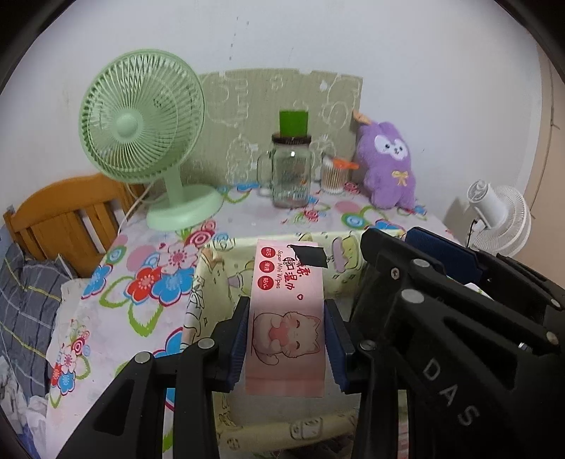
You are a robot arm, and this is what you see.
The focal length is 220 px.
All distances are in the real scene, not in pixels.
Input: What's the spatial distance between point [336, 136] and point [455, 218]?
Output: 24 inches
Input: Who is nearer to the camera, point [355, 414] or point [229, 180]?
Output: Point [355, 414]
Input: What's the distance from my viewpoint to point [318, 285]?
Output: 5 inches
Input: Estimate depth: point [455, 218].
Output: 26 inches
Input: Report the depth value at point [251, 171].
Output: 20 inches
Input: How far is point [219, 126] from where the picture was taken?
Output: 17 inches
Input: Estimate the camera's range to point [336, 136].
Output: 18 inches
